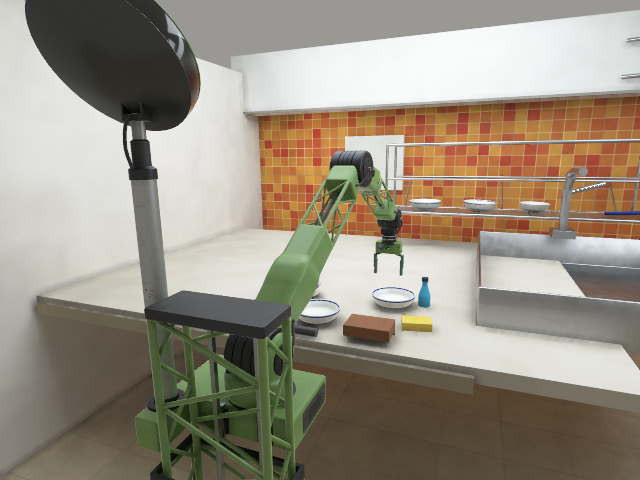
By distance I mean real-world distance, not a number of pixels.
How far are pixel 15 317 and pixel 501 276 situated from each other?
262.6 cm

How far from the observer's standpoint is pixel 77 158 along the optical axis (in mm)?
2295

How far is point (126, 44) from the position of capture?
705 mm

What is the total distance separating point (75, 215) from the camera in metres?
2.306

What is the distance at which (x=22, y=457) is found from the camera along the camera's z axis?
2112 millimetres

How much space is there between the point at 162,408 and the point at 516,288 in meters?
1.883

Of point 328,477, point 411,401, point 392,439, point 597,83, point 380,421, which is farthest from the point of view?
point 597,83

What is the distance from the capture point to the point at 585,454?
2111 millimetres

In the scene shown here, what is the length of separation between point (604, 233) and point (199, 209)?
3305mm

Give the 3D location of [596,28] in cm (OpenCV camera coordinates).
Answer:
(191.5, -146.5, 278.2)

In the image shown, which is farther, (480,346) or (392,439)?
(392,439)

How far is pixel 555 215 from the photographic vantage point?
2.783m

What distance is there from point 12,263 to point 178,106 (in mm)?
1772

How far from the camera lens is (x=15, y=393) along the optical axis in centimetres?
205.8

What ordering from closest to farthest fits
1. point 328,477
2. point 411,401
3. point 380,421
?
point 328,477, point 380,421, point 411,401

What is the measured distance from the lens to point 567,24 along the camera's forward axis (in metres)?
2.836

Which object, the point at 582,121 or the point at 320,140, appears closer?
the point at 582,121

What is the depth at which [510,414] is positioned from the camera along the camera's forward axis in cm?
244.0

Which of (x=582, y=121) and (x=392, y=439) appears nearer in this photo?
(x=392, y=439)

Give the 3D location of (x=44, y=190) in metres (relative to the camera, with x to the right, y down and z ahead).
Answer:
(-1.462, -0.263, 2.131)

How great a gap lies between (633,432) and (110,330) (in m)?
3.176

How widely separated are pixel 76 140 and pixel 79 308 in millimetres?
964

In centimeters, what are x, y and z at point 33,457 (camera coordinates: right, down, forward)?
(-152.8, 116.0, 214.2)
